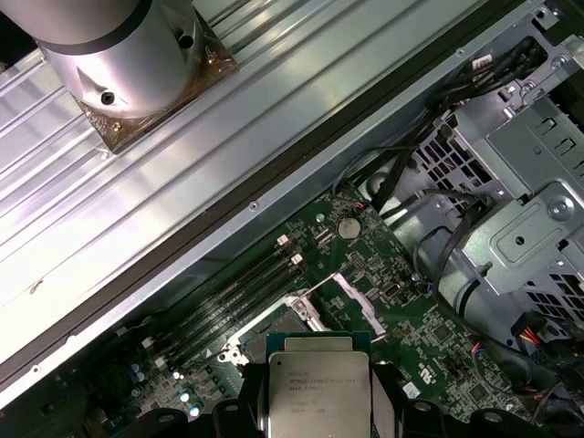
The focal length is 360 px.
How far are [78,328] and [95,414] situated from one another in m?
0.165

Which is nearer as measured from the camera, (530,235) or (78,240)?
(530,235)

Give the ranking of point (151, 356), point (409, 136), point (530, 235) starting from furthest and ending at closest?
point (409, 136) → point (151, 356) → point (530, 235)

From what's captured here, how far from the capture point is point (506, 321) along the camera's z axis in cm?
32.9

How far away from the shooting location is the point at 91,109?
371 millimetres

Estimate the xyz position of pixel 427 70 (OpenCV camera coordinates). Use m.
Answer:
(0.072, -0.082, 0.191)

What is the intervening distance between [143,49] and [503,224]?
313 millimetres

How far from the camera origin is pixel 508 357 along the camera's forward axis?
0.327m

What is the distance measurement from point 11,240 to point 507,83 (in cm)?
46.3

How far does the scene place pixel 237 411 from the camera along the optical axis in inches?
4.05

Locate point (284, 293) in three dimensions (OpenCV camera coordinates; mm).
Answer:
(-7, 63, 327)

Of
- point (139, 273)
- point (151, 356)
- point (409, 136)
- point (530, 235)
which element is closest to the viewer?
point (139, 273)

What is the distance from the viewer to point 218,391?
314 millimetres

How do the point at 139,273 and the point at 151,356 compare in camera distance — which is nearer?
the point at 139,273

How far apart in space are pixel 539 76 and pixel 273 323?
0.267 m

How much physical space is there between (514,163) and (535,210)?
3.5cm

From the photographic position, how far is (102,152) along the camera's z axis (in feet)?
1.232

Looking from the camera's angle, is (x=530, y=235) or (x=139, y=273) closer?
(x=139, y=273)

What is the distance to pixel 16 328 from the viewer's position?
35.6cm

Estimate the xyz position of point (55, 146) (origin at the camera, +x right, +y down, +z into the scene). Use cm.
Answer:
(-25.2, -8.2, 37.9)

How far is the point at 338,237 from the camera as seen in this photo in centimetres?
33.2

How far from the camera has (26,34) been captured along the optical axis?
38.6 centimetres

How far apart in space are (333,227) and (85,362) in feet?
0.761
